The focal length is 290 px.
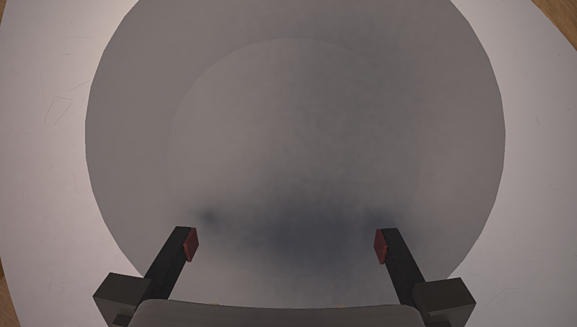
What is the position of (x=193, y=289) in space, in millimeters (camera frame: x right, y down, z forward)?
(-66, 88, 184)

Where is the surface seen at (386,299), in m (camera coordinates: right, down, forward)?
(0.068, 0.094, 0.181)

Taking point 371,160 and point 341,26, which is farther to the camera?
point 371,160

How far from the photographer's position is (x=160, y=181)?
0.17 metres

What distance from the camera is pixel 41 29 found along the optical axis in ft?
0.46

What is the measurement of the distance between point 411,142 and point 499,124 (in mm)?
56

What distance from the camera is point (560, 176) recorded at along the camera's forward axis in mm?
160

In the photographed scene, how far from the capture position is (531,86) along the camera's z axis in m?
0.14

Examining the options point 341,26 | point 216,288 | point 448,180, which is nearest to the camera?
point 341,26

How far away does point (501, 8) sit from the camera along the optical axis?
5.07 inches

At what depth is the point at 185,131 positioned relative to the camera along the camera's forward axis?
6.20 inches

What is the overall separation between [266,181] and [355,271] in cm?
8.5

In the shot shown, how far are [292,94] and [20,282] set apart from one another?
1.237 feet

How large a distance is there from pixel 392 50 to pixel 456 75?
3.8 centimetres

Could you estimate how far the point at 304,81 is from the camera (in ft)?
0.48

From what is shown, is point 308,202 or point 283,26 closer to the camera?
point 283,26

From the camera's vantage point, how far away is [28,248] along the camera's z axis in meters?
0.20
